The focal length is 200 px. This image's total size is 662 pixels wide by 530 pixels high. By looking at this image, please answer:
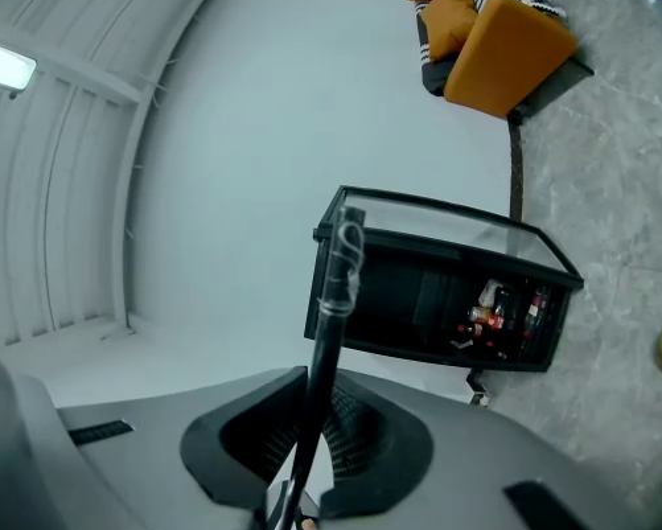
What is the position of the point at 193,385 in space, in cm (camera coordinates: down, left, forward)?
(77.9, 86.5, 99.2)

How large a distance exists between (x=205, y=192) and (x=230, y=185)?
0.195 meters

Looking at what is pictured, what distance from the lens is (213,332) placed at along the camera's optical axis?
3.675 ft

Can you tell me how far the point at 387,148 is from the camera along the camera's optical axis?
0.929 metres

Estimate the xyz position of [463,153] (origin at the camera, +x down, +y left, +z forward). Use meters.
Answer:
(-0.583, -0.710, 0.885)

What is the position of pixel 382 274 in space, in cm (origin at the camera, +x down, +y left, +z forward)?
(4.2, -23.3, 88.9)

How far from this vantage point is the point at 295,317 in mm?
1047

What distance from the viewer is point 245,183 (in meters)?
1.027

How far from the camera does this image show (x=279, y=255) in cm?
103.3

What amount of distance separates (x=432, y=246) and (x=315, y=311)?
1.368 ft

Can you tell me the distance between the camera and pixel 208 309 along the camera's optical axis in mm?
1115

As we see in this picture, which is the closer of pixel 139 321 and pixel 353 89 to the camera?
pixel 353 89

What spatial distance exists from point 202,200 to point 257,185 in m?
0.394

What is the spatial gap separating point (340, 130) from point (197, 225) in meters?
1.020

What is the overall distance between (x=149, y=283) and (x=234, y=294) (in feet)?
2.722

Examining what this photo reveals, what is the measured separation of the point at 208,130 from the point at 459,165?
1.538m

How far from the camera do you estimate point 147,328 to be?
1.214 m

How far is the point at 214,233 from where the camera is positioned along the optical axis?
1073 mm

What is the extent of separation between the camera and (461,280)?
83.8 cm
